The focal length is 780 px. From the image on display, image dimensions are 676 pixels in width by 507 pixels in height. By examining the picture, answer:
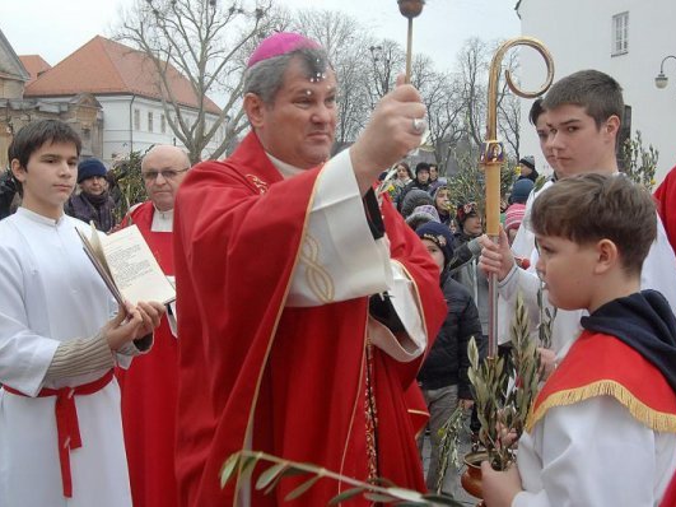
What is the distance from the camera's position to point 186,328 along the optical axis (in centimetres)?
241

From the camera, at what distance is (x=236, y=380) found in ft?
7.04

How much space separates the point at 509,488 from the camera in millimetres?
1980

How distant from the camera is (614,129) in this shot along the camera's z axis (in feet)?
10.6

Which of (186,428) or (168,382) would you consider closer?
(186,428)

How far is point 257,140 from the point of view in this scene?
8.40ft

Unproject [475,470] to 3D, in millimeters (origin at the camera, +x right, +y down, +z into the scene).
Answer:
(405, 640, 2294)

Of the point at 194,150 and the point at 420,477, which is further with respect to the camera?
the point at 194,150

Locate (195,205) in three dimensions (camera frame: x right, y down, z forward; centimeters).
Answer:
(-41, -14, 224)

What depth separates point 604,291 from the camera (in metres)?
1.97

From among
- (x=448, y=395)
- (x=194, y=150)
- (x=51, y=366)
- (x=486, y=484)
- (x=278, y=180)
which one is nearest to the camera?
(x=486, y=484)

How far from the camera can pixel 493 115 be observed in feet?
7.64

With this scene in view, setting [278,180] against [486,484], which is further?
[278,180]

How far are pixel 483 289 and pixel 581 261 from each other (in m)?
5.48

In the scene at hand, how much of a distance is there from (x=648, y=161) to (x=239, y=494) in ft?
20.8

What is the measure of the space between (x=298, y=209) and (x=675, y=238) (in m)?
1.94

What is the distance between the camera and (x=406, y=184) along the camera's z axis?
11.3m

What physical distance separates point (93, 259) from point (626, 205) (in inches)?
75.8

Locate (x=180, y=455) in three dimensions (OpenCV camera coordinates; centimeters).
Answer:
(-49, 62, 240)

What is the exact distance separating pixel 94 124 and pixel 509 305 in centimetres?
5770

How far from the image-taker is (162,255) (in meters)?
4.31

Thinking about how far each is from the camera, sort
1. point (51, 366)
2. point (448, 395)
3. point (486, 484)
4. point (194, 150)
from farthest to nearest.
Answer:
1. point (194, 150)
2. point (448, 395)
3. point (51, 366)
4. point (486, 484)

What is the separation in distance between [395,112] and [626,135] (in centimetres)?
2171
